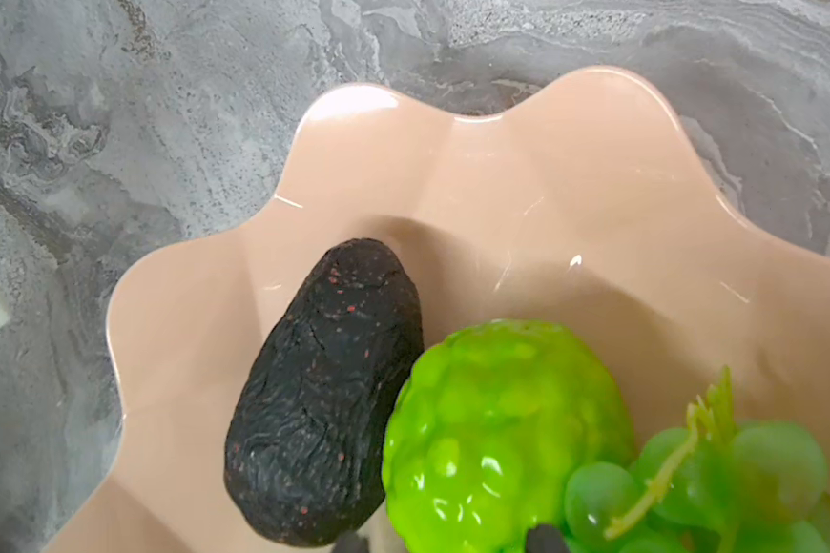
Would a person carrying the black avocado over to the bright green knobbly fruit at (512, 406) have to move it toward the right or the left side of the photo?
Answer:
Right.
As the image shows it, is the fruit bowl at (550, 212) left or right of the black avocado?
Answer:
Right.
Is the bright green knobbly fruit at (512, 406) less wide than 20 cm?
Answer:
Yes.
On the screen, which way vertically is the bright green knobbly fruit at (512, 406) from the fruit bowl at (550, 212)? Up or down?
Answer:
Down.
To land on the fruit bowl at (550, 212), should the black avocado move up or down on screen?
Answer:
Up.
